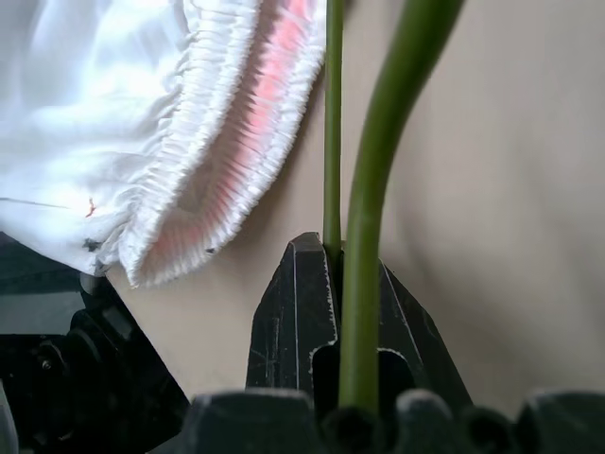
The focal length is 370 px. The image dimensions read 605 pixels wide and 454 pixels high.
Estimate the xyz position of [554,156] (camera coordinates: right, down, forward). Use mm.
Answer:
(58, -16, 84)

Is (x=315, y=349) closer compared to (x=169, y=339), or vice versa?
(x=315, y=349)

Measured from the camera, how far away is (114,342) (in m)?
0.32

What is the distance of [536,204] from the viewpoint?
0.09 m

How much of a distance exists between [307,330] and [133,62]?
0.15m

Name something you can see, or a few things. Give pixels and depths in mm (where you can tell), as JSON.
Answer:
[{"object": "wire", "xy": [364, 236]}, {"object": "gathered waistband", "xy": [227, 124], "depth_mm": 129}]

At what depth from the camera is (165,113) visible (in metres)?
0.15

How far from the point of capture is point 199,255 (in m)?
0.13

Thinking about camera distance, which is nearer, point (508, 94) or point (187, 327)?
point (508, 94)

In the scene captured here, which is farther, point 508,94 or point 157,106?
point 157,106

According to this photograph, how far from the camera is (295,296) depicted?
2.65 inches

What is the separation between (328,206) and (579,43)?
0.216 feet

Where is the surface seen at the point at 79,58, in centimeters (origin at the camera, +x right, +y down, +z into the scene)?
(-11.9, -9.2, 19.9)

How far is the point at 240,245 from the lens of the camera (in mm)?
138

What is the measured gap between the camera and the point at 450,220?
9.8cm

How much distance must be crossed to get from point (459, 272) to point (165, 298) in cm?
12.6

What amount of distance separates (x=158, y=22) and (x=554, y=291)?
0.541 feet

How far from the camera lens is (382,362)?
0.203 ft
